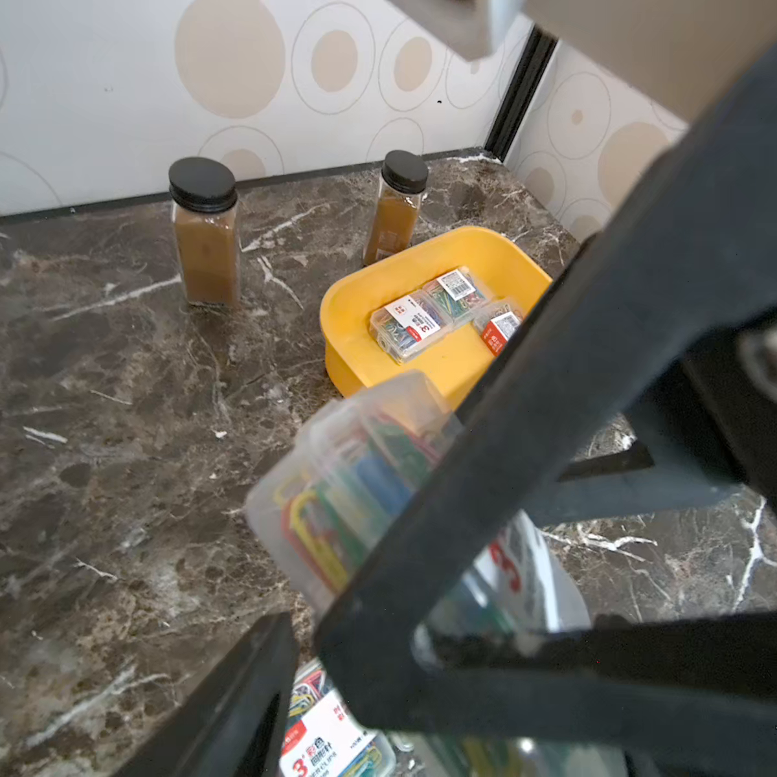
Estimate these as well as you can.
Operator: In 3D, how far are the fingertips from the yellow storage box at (x=354, y=304)?
A: 318 millimeters B: 653 millimeters C: 222 millimeters D: 456 millimeters
Robot: A
